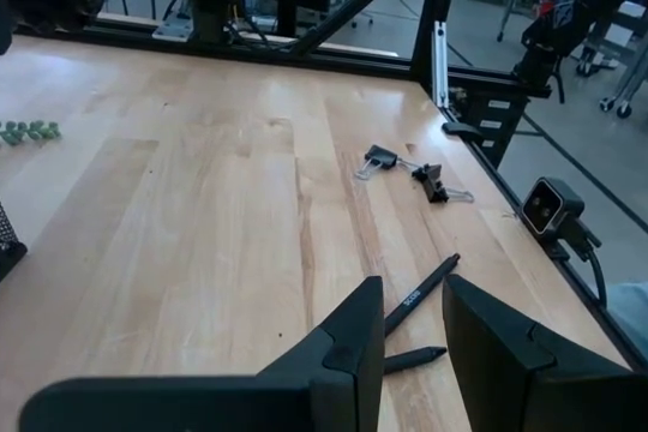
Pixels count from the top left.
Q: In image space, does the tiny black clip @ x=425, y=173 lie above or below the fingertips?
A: above
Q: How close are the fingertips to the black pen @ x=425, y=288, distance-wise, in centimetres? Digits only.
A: 19.7
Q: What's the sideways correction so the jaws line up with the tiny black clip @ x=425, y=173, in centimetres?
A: right: 4.6
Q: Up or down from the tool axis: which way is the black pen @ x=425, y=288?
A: down
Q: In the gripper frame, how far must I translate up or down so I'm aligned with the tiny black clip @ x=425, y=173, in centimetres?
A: down: 4.4
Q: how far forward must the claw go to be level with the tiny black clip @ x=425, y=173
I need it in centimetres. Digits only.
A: 32.9
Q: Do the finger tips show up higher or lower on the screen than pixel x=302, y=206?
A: lower
